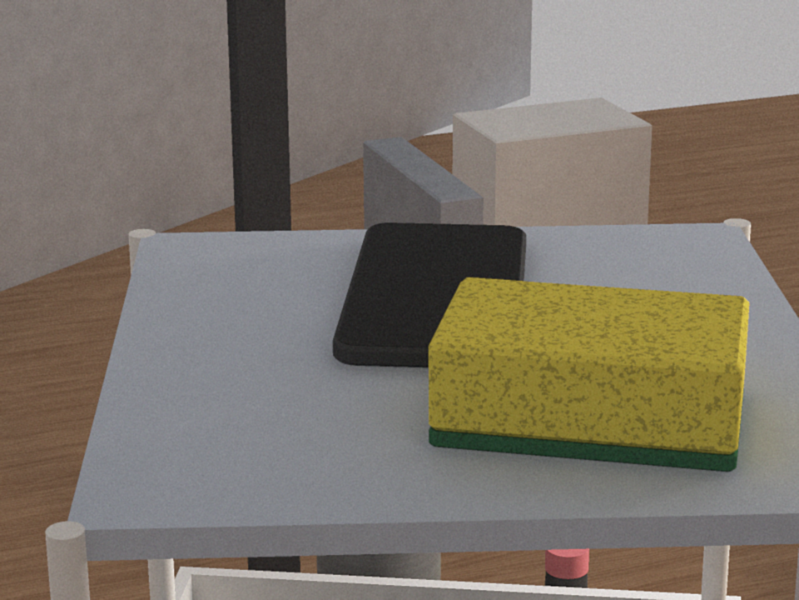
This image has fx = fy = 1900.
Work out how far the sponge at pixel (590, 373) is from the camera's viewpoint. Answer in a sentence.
Looking through the camera, the sponge at pixel (590, 373) is about 0.63 meters away.
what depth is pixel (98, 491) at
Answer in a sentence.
Seen from the camera, pixel (98, 491) lies at a depth of 0.62 meters.
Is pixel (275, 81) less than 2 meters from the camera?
no
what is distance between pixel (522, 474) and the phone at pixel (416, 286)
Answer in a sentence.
The actual distance between pixel (522, 474) and the phone at pixel (416, 286) is close to 0.16 meters.
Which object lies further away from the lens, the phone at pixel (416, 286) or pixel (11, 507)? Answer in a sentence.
Seen from the camera, of the phone at pixel (416, 286) and pixel (11, 507) the further one is pixel (11, 507).
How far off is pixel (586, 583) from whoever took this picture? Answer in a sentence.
The estimated depth of pixel (586, 583) from the camera is 1.31 meters.
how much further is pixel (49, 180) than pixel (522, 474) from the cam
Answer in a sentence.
The difference in camera distance, pixel (49, 180) minus pixel (522, 474), is 4.24 meters.
